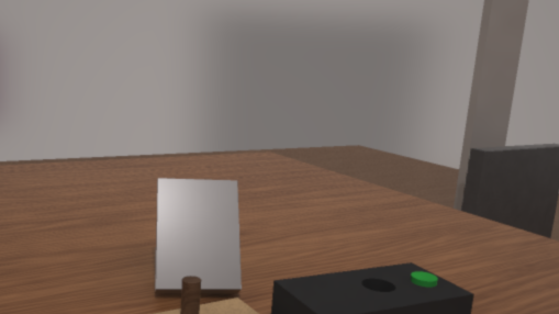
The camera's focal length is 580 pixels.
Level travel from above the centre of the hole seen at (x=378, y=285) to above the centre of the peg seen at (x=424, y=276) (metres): 0.053 metres
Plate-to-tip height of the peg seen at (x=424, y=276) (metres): 0.006 metres
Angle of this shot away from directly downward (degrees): 80 degrees
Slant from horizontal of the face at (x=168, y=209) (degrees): 55 degrees
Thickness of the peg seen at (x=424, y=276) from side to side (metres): 0.026 metres
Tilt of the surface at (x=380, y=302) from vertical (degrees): 90 degrees
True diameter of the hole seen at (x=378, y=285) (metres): 0.034 metres
